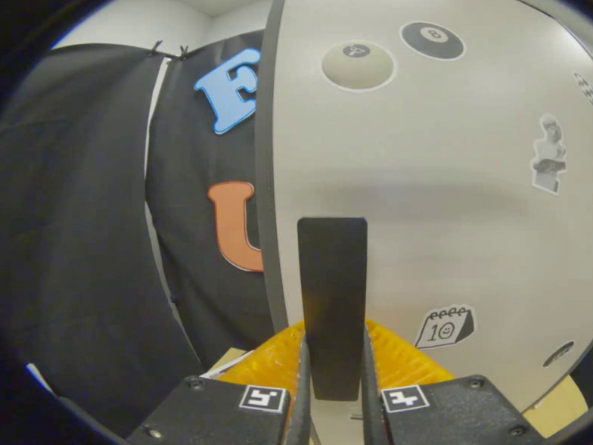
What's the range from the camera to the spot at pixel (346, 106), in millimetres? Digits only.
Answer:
136
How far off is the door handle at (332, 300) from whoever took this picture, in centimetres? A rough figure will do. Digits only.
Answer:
11
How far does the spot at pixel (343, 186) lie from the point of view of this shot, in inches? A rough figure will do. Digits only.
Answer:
6
